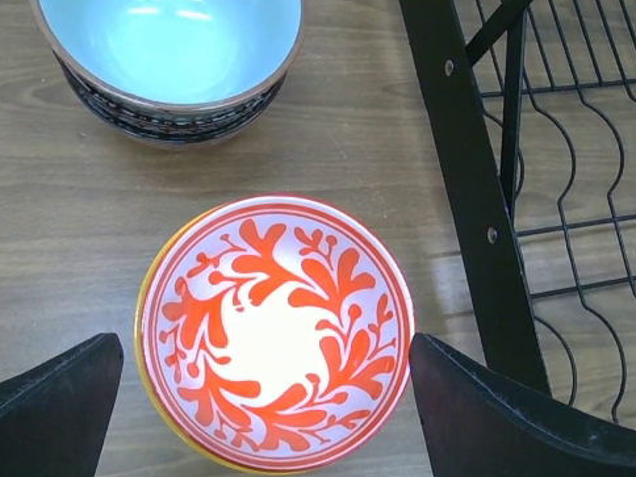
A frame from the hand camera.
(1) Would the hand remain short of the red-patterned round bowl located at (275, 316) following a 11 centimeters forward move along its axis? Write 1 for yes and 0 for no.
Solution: 0
